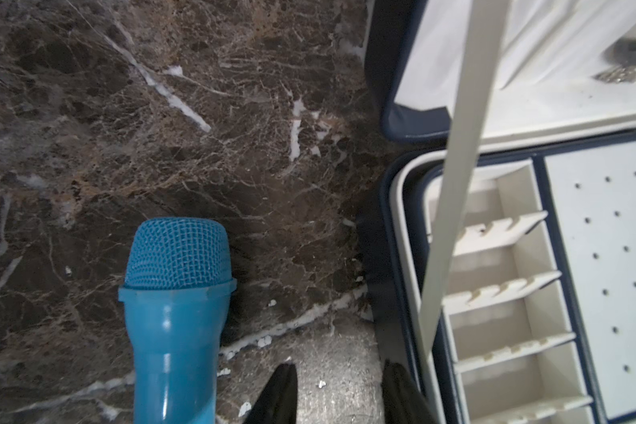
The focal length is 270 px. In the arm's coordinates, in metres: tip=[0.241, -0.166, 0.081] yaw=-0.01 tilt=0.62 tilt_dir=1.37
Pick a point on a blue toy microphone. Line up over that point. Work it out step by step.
Blue toy microphone: at (179, 286)
Spot straight below the gripper: (325, 328)
Error right in the picture ≈ -0.065 m
Error up in the picture ≈ 0.027 m
Picture right, in the arm's axes = (cos(yaw), sin(yaw)) = (cos(-0.01), sin(-0.01)) = (1.000, -0.010)
Picture up, in the arm's axes = (-sin(yaw), cos(yaw)) = (0.010, 1.000)
Move = error right · picture right + error up · picture up = -0.065 · (1.000, -0.010) + 0.027 · (0.010, 1.000) = (-0.065, 0.028) m
New position = tip + move = (0.241, -0.166) + (-0.065, 0.028) = (0.176, -0.138) m
Length of the move = √((-0.065)² + 0.028²) = 0.071 m
Lined up already (within 0.02 m)? 0.071 ≥ 0.02, so no
